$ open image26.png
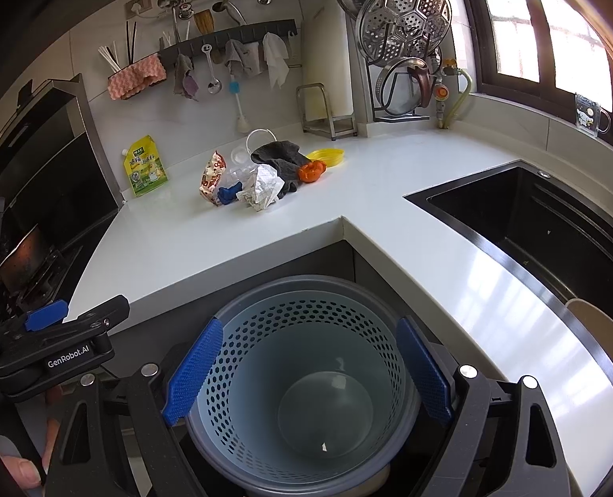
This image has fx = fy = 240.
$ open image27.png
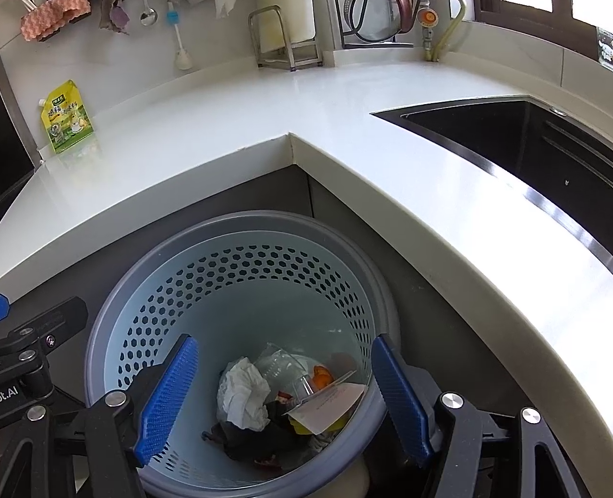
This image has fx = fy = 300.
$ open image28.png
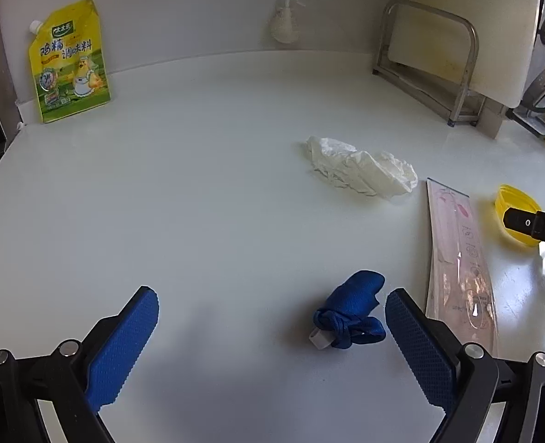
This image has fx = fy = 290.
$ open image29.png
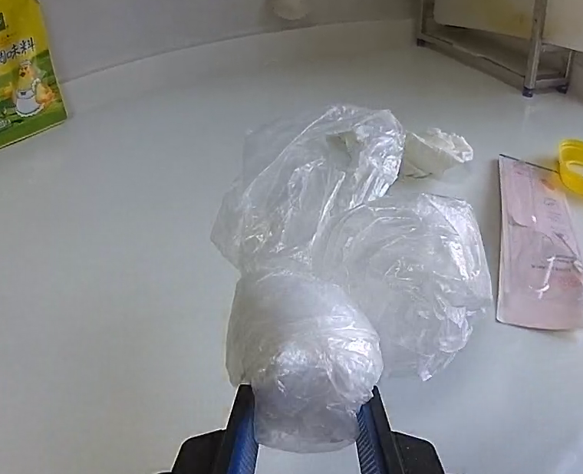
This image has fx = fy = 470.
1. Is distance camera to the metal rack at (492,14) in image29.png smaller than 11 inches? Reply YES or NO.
NO
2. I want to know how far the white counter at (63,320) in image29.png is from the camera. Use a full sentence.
The scene depth at the white counter at (63,320) in image29.png is 10 inches.
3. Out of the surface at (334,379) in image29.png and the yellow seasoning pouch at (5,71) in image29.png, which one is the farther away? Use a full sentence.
For the surface at (334,379) in image29.png versus the yellow seasoning pouch at (5,71) in image29.png, the deeper object is the yellow seasoning pouch at (5,71) in image29.png.
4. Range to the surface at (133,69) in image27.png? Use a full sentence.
The estimated depth of the surface at (133,69) in image27.png from the camera is 22 inches.
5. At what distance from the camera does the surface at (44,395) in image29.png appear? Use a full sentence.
By my estimate, the surface at (44,395) in image29.png is 8 inches from the camera.
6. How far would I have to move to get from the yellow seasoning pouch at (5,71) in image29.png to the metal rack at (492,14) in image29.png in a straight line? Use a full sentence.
The estimated distance from the metal rack at (492,14) in image29.png to the yellow seasoning pouch at (5,71) in image29.png is 22 inches.
